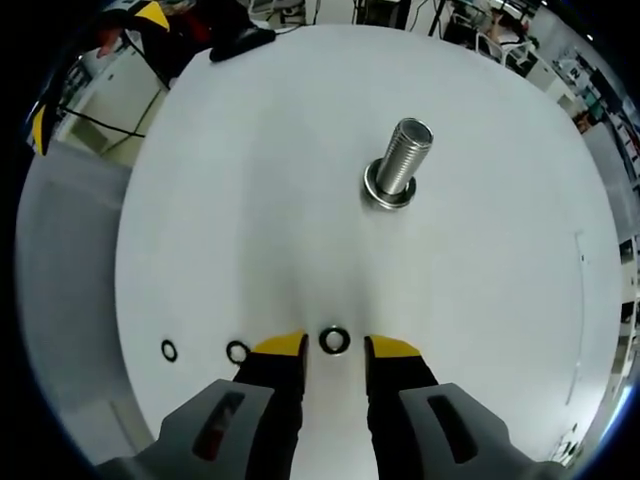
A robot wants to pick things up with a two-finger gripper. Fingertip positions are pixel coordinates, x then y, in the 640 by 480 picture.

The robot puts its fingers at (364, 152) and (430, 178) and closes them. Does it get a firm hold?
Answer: Yes

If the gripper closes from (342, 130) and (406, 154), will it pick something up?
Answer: No

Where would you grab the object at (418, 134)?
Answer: [[365, 150], [428, 185]]

